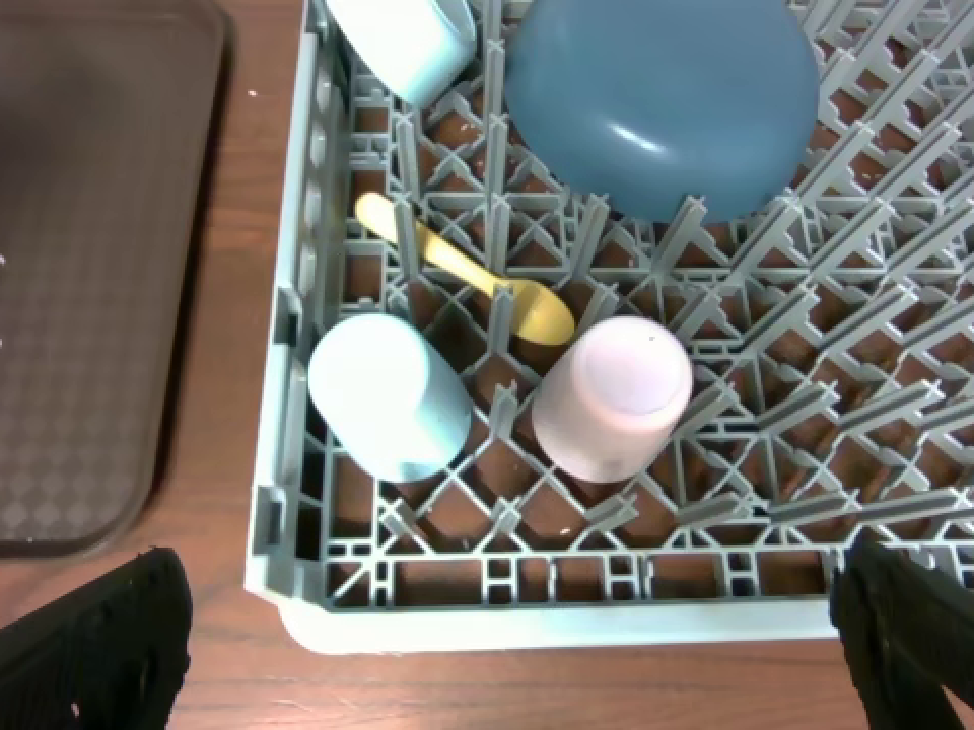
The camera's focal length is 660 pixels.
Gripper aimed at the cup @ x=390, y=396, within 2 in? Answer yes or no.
no
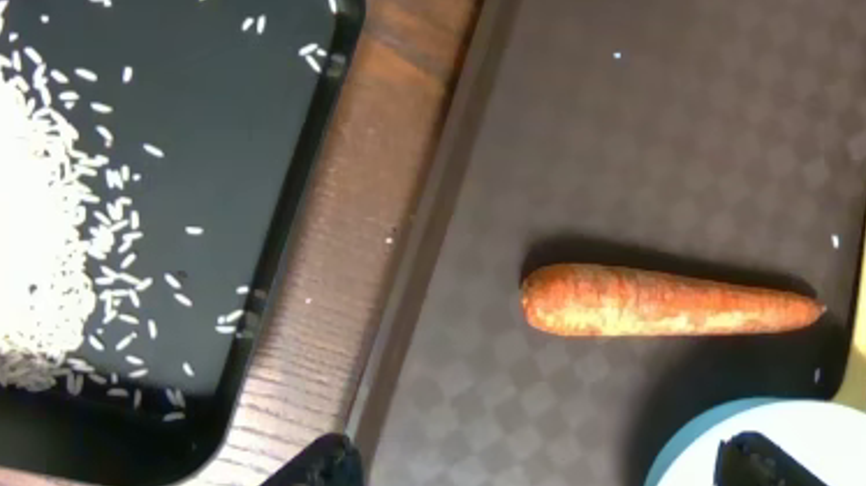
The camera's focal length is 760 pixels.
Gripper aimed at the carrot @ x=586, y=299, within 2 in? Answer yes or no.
no
